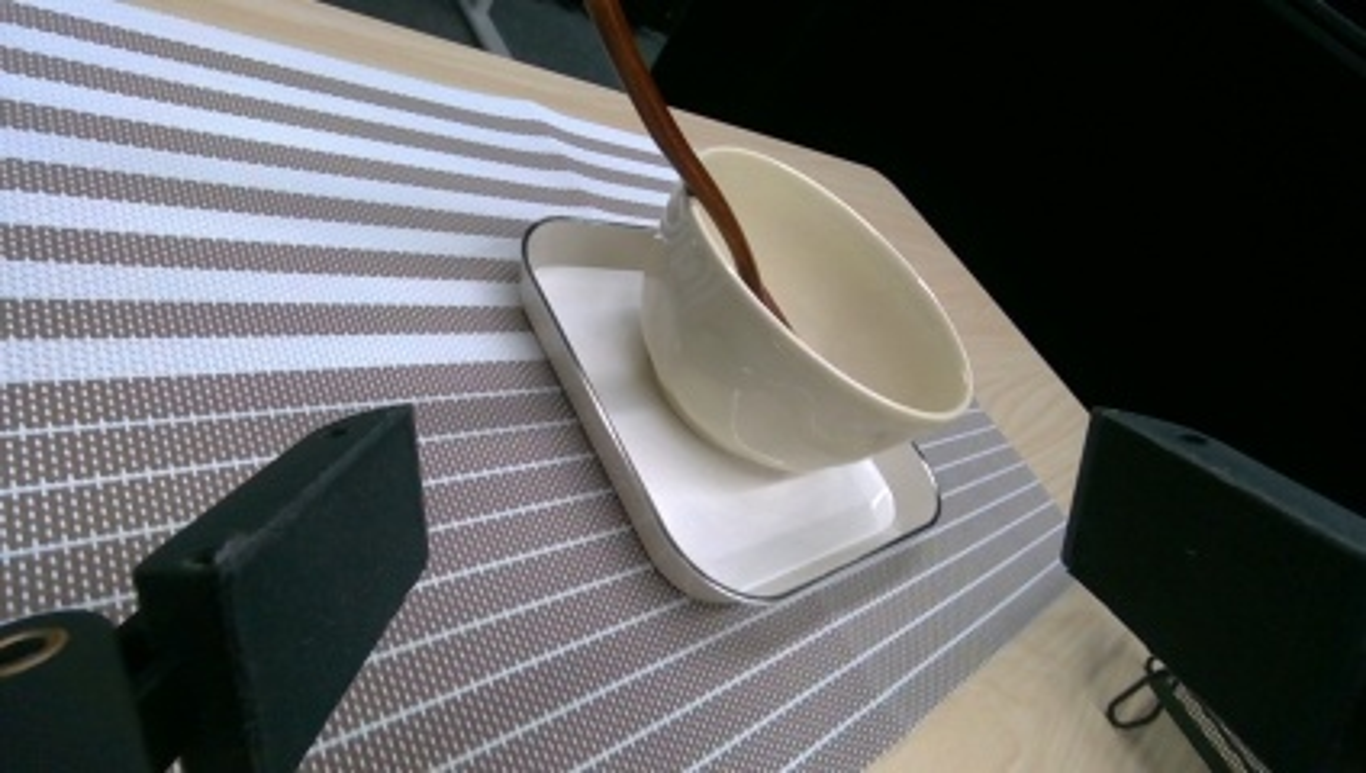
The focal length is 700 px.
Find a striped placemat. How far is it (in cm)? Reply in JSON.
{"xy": [272, 201], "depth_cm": 20.8}
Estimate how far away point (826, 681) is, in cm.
21.2
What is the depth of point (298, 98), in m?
0.243
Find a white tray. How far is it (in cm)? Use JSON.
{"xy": [752, 533], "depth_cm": 23.1}
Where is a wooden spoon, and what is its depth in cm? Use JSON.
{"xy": [642, 104], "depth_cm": 18.1}
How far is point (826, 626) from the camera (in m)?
0.227
